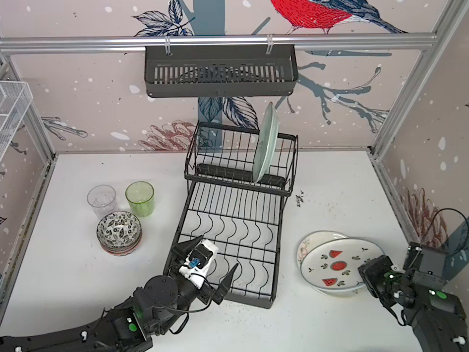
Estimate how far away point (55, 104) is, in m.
1.123
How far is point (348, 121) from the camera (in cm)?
118.9
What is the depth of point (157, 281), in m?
0.581
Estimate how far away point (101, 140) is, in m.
1.232
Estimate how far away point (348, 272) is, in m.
0.853
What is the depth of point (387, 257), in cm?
75.0
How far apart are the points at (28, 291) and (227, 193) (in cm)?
62.2
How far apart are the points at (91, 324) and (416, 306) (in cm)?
54.0
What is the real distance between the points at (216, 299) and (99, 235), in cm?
39.0
